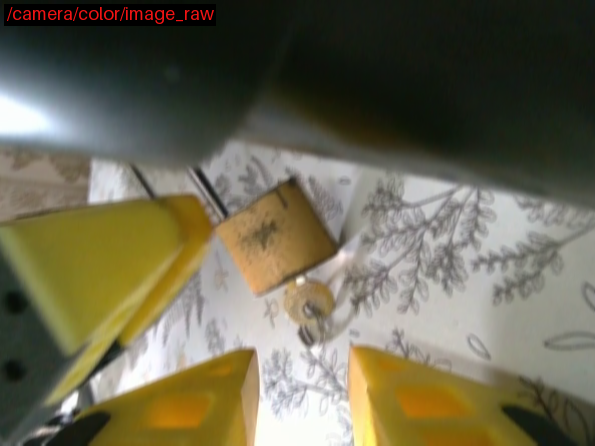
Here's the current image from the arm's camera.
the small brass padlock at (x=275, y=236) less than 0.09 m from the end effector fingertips Yes
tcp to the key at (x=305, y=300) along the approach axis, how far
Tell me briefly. 0.032 m along the approach axis.
